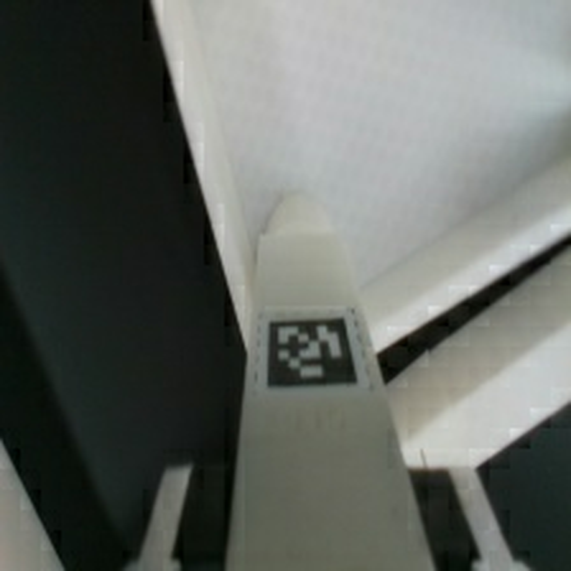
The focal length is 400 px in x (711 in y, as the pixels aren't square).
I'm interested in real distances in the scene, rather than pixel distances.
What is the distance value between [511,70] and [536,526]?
0.14 metres

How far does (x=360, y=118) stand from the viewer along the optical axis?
0.17 metres

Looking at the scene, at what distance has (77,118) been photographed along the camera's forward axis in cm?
17.3

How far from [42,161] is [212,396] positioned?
9.6 cm

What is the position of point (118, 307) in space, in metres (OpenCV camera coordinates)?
(-0.080, 0.007, 0.190)

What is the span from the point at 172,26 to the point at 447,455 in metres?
0.14

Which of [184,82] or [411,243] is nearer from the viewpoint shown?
[184,82]

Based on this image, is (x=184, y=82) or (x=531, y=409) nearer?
(x=184, y=82)

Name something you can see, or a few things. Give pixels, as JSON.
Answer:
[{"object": "held leg", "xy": [317, 383]}]

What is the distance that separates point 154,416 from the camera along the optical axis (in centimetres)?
20.1

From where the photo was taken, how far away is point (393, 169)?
17.8 cm

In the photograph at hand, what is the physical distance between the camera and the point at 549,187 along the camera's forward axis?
170 millimetres

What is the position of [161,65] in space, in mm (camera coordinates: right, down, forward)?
(-54, -51, 170)

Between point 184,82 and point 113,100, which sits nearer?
point 184,82

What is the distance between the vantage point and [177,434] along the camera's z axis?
20.3 centimetres

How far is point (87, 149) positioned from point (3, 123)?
36 mm

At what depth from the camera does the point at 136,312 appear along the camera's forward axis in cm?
19.1

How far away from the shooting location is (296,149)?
6.94 inches
